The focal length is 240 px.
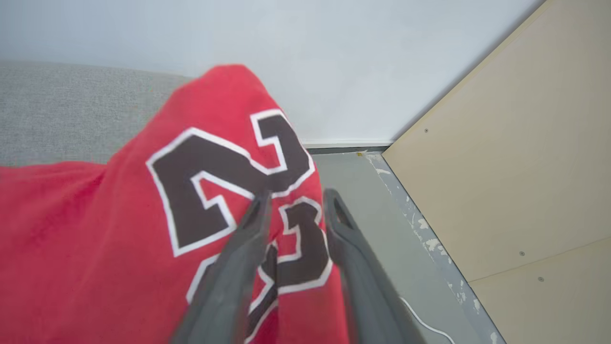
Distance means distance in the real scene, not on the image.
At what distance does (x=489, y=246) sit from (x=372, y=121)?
0.55 m

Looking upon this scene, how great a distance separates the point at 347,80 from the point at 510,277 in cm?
76.7

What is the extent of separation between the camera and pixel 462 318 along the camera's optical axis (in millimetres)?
663

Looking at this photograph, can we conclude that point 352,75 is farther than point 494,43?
No

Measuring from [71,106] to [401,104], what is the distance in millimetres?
769

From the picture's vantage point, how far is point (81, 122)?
0.18 metres

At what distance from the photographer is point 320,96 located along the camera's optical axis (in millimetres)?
571

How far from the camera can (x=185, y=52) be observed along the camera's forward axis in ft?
1.22

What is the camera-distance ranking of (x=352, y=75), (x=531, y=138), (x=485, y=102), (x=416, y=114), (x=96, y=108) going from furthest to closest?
(x=416, y=114) → (x=485, y=102) → (x=531, y=138) → (x=352, y=75) → (x=96, y=108)

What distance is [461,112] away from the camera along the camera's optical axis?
0.75m

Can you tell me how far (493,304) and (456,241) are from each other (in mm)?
226

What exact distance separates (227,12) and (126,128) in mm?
265

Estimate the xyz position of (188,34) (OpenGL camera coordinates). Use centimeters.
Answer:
(-17.9, 23.7, -35.2)

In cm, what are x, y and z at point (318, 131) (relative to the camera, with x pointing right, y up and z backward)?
(3.7, 17.0, -68.9)

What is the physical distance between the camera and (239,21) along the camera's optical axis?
36.8 cm

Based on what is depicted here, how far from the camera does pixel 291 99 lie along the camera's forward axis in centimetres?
54.3

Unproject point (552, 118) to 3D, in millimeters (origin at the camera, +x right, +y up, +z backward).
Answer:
(639, 184, -579)

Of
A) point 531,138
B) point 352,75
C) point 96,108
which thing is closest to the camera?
point 96,108

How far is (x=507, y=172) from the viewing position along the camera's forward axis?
67.6 centimetres

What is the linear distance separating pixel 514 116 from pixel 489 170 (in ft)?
0.53

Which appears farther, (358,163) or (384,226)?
(358,163)

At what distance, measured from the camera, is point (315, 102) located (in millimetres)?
584

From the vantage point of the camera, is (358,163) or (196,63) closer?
(196,63)
